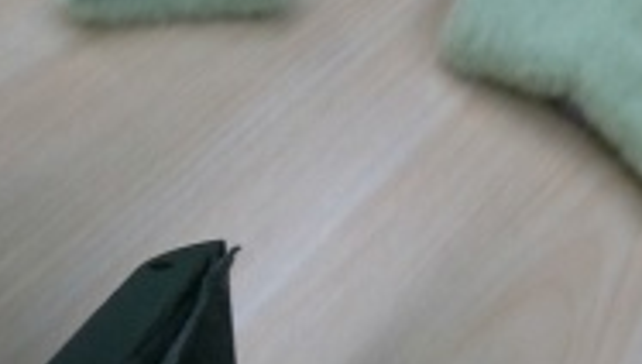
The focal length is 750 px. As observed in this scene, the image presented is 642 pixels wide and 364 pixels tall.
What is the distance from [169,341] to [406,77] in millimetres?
128

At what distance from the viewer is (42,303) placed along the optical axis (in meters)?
0.152

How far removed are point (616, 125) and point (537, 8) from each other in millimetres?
35

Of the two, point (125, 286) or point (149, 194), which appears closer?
point (125, 286)

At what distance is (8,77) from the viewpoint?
0.181 m

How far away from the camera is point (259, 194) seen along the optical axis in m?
0.170

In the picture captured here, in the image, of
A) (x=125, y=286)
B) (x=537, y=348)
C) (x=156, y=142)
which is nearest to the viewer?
(x=125, y=286)

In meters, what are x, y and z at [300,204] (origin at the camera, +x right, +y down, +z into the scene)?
(-0.004, 0.005, 0.169)

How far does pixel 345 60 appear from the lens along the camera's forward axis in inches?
7.65

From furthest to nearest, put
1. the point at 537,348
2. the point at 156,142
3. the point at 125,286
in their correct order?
the point at 156,142
the point at 537,348
the point at 125,286

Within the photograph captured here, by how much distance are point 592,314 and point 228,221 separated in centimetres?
8.3

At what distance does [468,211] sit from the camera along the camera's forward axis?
0.564ft

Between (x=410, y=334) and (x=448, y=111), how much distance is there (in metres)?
0.062

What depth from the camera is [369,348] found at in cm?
15.1

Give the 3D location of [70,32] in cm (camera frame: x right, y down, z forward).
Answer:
(-5.9, -3.5, 19.1)

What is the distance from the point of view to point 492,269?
0.164m

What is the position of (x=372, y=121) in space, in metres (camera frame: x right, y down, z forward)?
(0.013, -0.014, 0.184)

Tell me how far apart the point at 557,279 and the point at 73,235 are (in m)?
0.105

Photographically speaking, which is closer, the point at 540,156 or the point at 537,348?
the point at 537,348

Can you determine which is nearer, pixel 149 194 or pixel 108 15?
pixel 149 194

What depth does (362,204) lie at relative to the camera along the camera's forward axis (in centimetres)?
17.0

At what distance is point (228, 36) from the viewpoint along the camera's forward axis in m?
0.195

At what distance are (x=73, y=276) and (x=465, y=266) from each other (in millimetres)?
82
